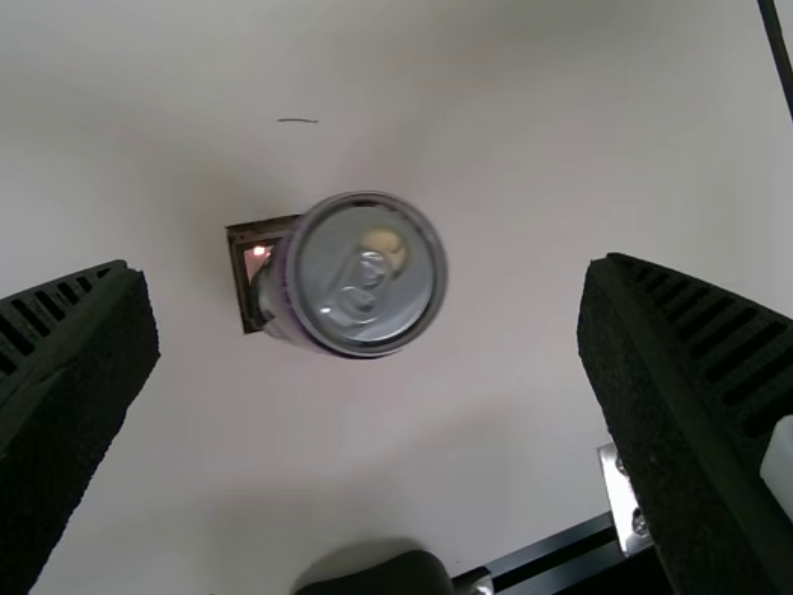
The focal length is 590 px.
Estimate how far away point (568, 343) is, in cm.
38.4
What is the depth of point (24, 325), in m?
0.092
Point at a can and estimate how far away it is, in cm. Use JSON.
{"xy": [352, 284], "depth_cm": 19.1}
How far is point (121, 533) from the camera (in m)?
0.288
